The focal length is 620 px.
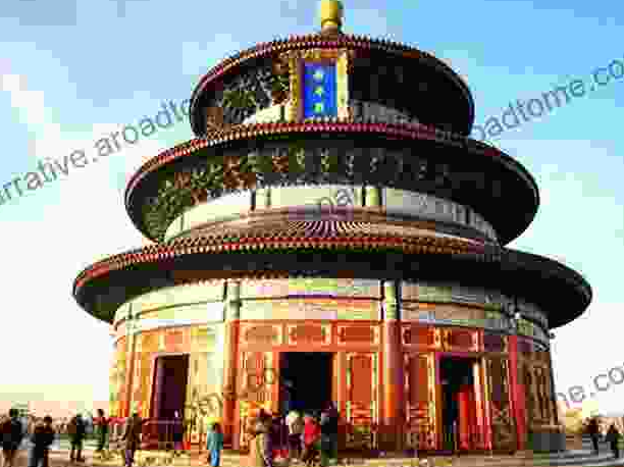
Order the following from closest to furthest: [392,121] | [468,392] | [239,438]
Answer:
[239,438]
[468,392]
[392,121]

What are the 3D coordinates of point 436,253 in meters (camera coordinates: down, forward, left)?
(0.50, 15.45, -3.12)

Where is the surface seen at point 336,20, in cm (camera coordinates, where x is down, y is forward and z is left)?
(-835, 2421, -98)

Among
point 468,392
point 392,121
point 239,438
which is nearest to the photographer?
point 239,438

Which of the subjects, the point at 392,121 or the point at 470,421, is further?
the point at 392,121

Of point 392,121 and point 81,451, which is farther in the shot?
point 392,121

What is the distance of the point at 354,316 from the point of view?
15.9 m

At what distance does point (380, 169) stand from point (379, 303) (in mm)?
4507

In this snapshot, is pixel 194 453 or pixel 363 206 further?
pixel 363 206

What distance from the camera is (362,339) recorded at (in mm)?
15784

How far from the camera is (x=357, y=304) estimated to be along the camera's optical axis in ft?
52.7

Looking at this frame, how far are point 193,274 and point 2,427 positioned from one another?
679 cm

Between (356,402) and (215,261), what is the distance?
208 inches

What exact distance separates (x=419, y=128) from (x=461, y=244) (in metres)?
4.07

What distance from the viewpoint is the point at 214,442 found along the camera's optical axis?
13.3 metres

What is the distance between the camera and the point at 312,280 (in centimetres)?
1628

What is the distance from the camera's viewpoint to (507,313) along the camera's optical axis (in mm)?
17725

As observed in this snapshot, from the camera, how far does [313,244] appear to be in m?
15.2

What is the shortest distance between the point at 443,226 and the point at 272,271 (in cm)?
568

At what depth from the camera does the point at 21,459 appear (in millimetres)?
17178

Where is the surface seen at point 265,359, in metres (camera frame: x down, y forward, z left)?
(3.19, 15.62, 1.18)

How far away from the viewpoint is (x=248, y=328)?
1600cm

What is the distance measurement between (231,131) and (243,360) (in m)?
6.74
